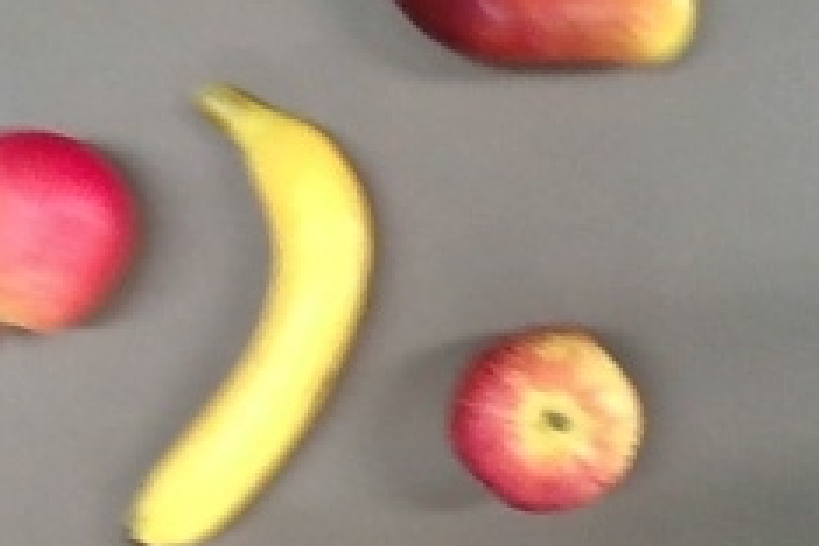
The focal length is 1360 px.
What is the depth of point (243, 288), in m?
0.569
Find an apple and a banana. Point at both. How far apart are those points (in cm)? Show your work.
Apple: pixel (544, 425), depth ≈ 50.2 cm
Banana: pixel (257, 418), depth ≈ 53.5 cm
Gap in the image plane ≈ 10.6 cm
Depth gap = 53.5 − 50.2 = 3.3 cm
Distance = √(gap in the image plane² + depth gap²) = √(10.6² + 3.3²) = 11.1 cm
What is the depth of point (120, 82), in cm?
56.6
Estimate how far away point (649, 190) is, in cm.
55.6
